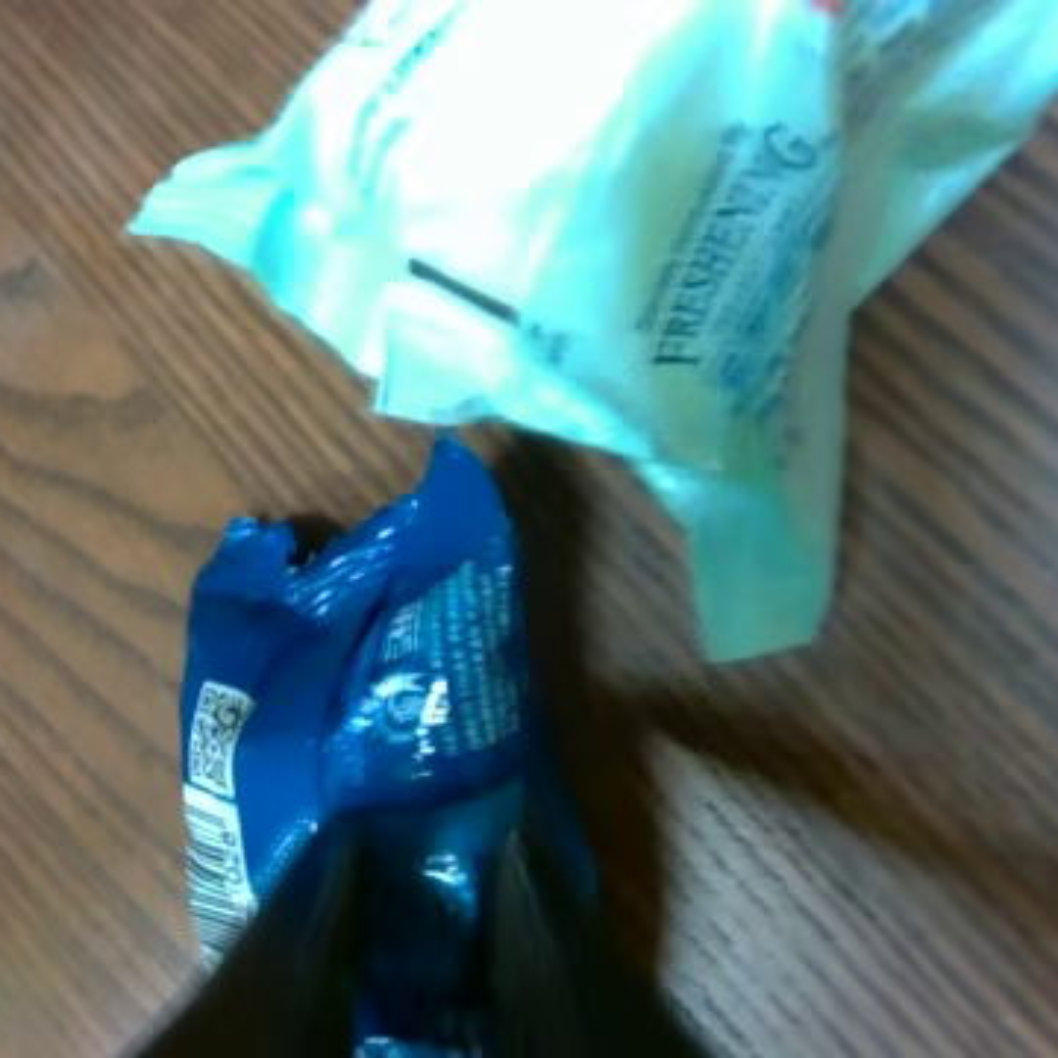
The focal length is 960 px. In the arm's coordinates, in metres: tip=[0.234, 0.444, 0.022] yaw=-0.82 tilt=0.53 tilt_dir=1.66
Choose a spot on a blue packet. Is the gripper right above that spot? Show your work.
Blue packet: at (360, 718)
Going straight down, the gripper lands at: (424, 874)
Offset right in the image ≈ -0.004 m
Offset up in the image ≈ 0.018 m
Image right, in the arm's axes = (cos(yaw), sin(yaw)) = (cos(-0.82), sin(-0.82)) = (0.682, -0.731)
Image up, in the arm's axes = (-sin(yaw), cos(yaw)) = (0.731, 0.682)
Move = offset right × image right + offset up × image up = -0.004 × (0.682, -0.731) + 0.018 × (0.731, 0.682) = (0.010, 0.015) m
Target = tip + move = (0.234, 0.444) + (0.010, 0.015) = (0.244, 0.459) m
Length of the move = √(0.010² + 0.015²) = 0.018 m
Lined up (within 0.02 m)? 0.018 < 0.02, so yes
